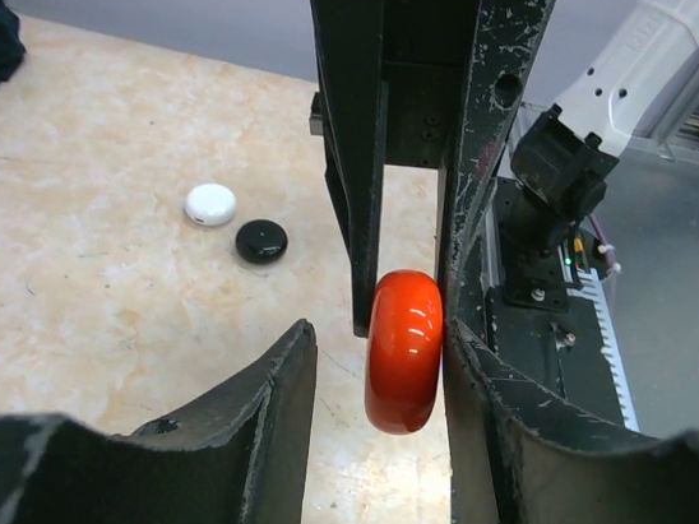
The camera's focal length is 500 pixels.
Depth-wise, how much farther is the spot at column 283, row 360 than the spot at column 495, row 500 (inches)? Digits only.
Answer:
1.3
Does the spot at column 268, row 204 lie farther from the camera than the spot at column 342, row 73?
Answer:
yep
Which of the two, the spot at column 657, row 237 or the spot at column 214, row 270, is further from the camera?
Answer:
spot at column 657, row 237
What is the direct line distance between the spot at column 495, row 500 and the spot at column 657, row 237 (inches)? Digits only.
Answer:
25.0
